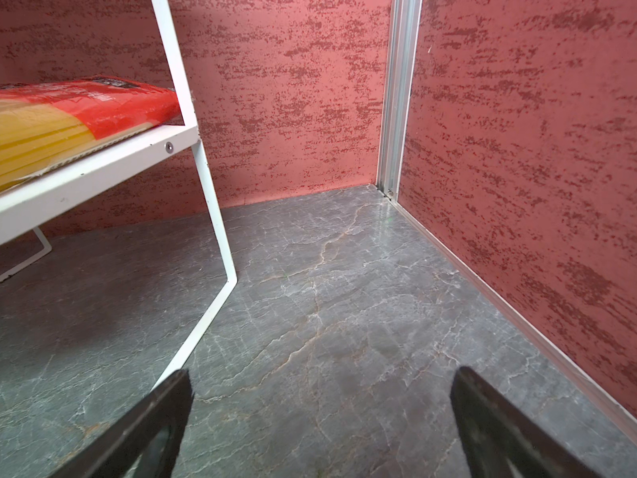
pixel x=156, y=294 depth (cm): 29.9
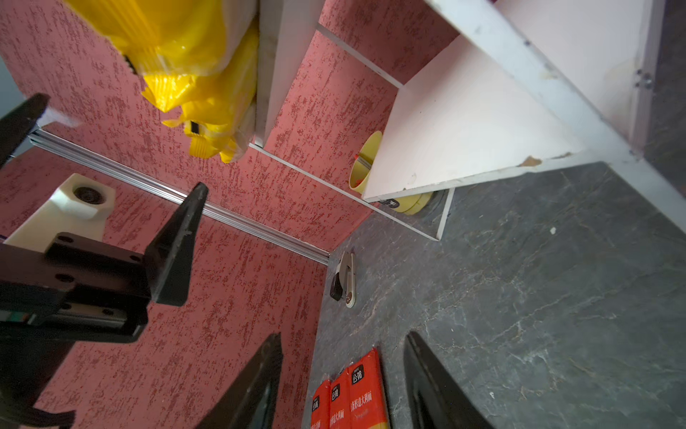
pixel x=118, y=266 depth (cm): 17.3
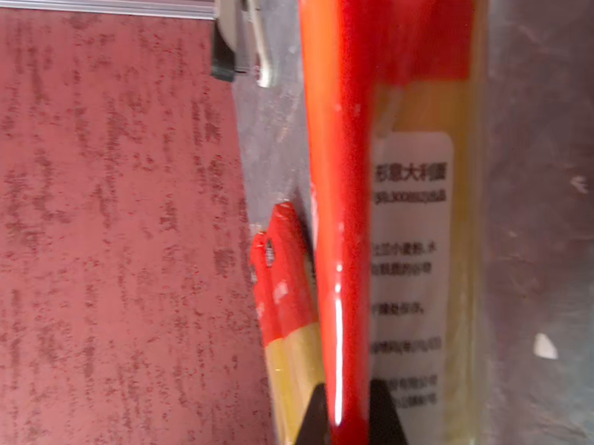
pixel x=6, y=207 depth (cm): 62.0
